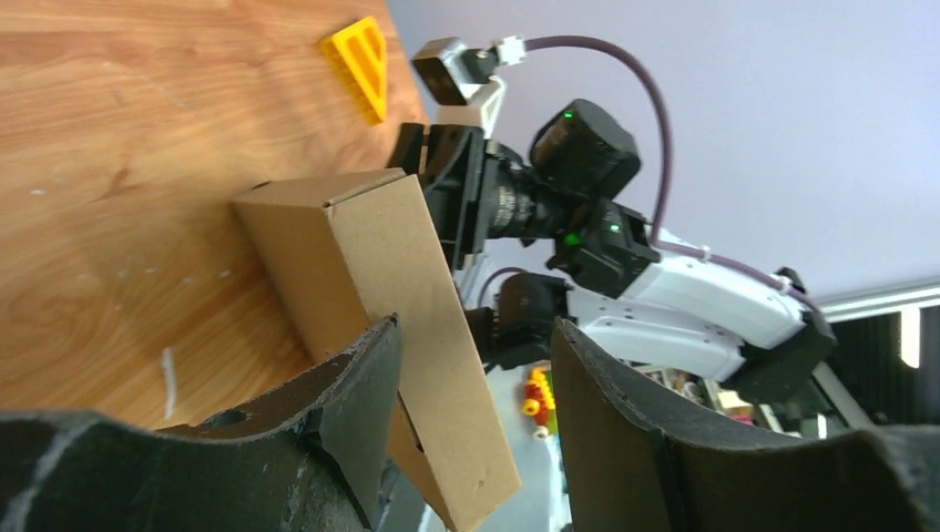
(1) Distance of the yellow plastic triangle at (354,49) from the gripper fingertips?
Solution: Approximately 450 mm.
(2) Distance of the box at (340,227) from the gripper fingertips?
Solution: Approximately 57 mm.
